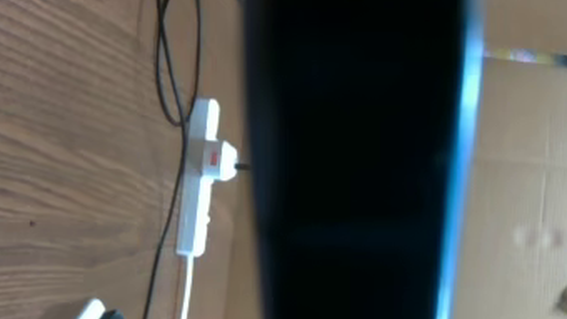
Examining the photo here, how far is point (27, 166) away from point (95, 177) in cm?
10.0

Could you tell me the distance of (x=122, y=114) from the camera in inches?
19.81

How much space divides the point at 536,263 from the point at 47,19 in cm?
101.7

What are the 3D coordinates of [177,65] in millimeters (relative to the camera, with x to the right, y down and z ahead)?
(-118, -105, 647)

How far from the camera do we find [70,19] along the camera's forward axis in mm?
404

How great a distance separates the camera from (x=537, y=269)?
106.6 centimetres

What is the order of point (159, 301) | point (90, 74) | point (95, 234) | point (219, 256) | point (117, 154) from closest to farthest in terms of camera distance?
point (90, 74) < point (95, 234) < point (117, 154) < point (159, 301) < point (219, 256)

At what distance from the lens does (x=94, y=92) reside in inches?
17.67

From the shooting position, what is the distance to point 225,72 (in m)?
0.893

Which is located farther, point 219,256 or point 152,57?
point 219,256

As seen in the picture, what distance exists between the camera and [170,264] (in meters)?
0.687

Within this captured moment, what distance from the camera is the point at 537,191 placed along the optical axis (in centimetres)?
108.5

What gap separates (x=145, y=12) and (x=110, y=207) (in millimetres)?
186

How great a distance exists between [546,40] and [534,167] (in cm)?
26.1

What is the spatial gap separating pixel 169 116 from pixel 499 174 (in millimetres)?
746

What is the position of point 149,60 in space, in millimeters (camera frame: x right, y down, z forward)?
(-128, -94, 558)

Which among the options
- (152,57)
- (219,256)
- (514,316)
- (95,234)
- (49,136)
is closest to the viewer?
(49,136)

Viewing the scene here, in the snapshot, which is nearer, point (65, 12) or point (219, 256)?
point (65, 12)

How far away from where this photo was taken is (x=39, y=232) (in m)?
0.382

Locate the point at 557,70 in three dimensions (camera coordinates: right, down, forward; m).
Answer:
(0.584, -0.190, 1.106)

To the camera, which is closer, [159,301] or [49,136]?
[49,136]

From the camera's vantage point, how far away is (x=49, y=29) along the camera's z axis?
1.242 feet

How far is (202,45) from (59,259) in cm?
40.5
